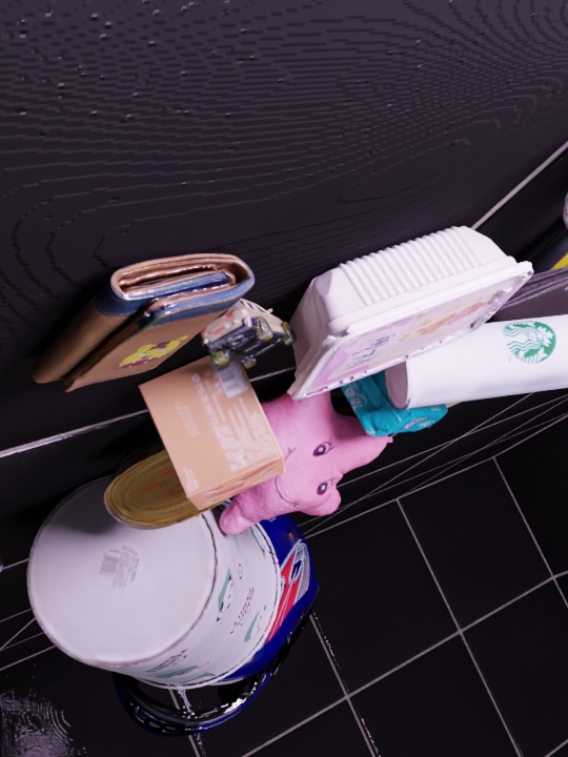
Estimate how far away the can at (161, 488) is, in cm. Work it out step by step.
Opposite edges: (134, 453), (181, 521)
Actual span ≈ 7.3 cm
Span in pixels = √((181 - 134)² + (521 - 453)²) = 83 px
Focal length ≈ 970 px
Distance = focal length · actual span / span in pixels = 970 · 7.3 / 83 = 85.3 cm
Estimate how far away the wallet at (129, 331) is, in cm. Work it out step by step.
Opposite edges: (66, 392), (234, 256)
Actual span ≈ 12.3 cm
Span in pixels = √((234 - 66)² + (392 - 256)²) = 216 px
Distance = focal length · actual span / span in pixels = 970 · 12.3 / 216 = 55.2 cm
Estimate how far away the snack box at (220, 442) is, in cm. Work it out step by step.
Opposite edges: (187, 364), (243, 491)
Actual span ≈ 10.7 cm
Span in pixels = √((243 - 187)² + (491 - 364)²) = 139 px
Distance = focal length · actual span / span in pixels = 970 · 10.7 / 139 = 74.7 cm
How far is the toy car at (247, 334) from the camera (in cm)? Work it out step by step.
Opposite edges: (215, 365), (288, 323)
Actual span ≈ 5.6 cm
Span in pixels = √((288 - 215)² + (365 - 323)²) = 84 px
Distance = focal length · actual span / span in pixels = 970 · 5.6 / 84 = 64.7 cm
